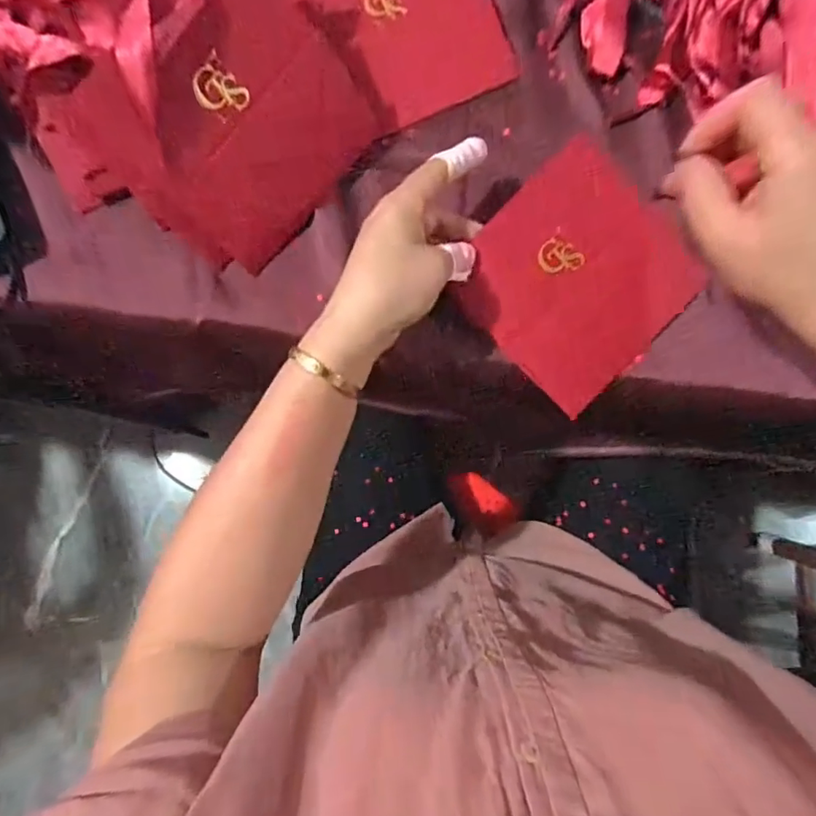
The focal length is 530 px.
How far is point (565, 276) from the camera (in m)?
0.364
